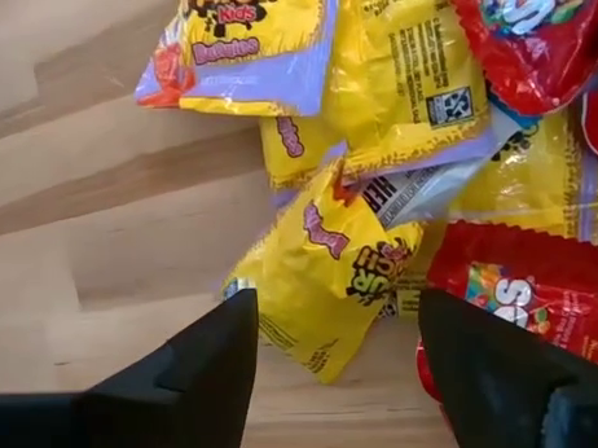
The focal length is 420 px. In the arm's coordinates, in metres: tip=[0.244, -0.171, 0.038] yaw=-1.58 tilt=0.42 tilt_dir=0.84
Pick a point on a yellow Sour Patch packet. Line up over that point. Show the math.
Yellow Sour Patch packet: pixel (322, 267)
Going straight down, the gripper lands at: (359, 291)
Gap right in the image ≈ -0.011 m
Gap up in the image ≈ 0.007 m
Image right, in the arm's axes = (cos(yaw), sin(yaw)) = (cos(-1.58), sin(-1.58)) = (-0.009, -1.000)
Image up, in the arm's axes = (-sin(yaw), cos(yaw)) = (1.000, -0.009)
Move = gap right × image right + gap up × image up = -0.011 × (-0.009, -1.000) + 0.007 × (1.000, -0.009) = (0.007, 0.011) m
New position = tip + move = (0.244, -0.171) + (0.007, 0.011) = (0.251, -0.160) m
Length of the move = √(0.007² + 0.011²) = 0.013 m
Lined up before moving (within 0.02 m)? 0.013 < 0.02, so yes
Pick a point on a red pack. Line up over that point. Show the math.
Red pack: pixel (579, 293)
Going straight down, the gripper lands at: (359, 291)
Gap right in the image ≈ 0.064 m
Gap up in the image ≈ -0.001 m
Image right, in the arm's axes = (cos(yaw), sin(yaw)) = (cos(-1.58), sin(-1.58)) = (-0.009, -1.000)
Image up, in the arm's axes = (-sin(yaw), cos(yaw)) = (1.000, -0.009)
Move = gap right × image right + gap up × image up = 0.064 × (-0.009, -1.000) + (-0.001) × (1.000, -0.009) = (-0.002, -0.064) m
New position = tip + move = (0.244, -0.171) + (-0.002, -0.064) = (0.242, -0.235) m
Length of the move = √((-0.002)² + (-0.064)²) = 0.064 m
Lined up before moving (within 0.02 m)? 0.064 ≥ 0.02, so no
